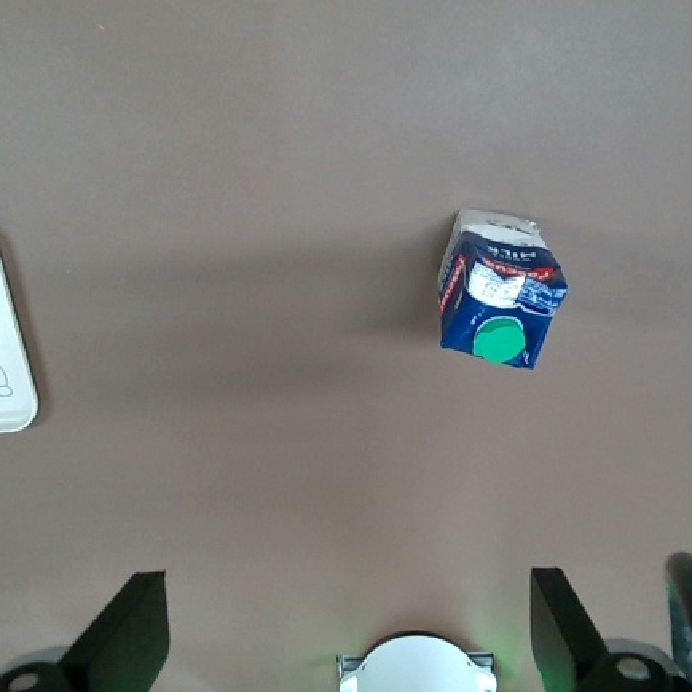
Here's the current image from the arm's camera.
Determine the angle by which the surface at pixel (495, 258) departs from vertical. roughly 8 degrees
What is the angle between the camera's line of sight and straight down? roughly 19 degrees
